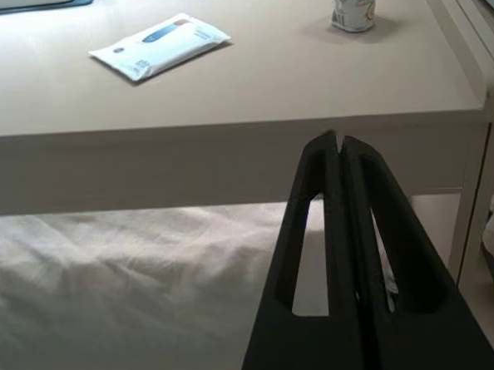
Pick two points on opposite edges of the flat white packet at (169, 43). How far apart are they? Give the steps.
Actual span ≈ 12.3 cm
Edge pixels: (111, 68), (212, 25)
Span in the image = √((212 - 111)² + (68 - 25)²) = 110 px
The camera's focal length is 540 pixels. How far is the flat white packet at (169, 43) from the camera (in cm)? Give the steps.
Distance = focal length · actual span / span in the image = 540 · 12.3 / 110 = 60.4 cm
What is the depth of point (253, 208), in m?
0.799
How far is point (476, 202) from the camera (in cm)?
54.5
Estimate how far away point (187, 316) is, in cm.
78.9
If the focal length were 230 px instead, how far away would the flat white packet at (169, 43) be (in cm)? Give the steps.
Distance = focal length · actual span / span in the image = 230 · 12.3 / 110 = 25.7 cm
